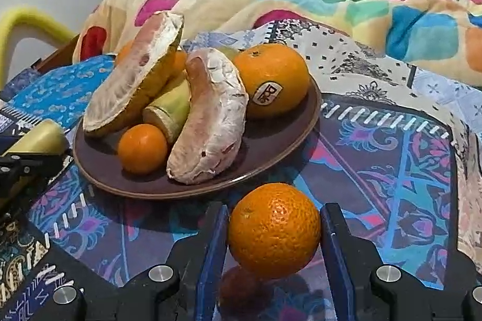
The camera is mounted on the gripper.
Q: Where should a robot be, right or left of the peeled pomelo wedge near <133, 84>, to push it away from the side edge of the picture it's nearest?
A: Left.
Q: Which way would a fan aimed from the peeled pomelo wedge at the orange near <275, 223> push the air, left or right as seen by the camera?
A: Right.
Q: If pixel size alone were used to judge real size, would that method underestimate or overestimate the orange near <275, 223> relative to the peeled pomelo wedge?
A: Overestimate.
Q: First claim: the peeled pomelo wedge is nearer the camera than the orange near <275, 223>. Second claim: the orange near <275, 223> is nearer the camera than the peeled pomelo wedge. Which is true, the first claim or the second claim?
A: The second claim.
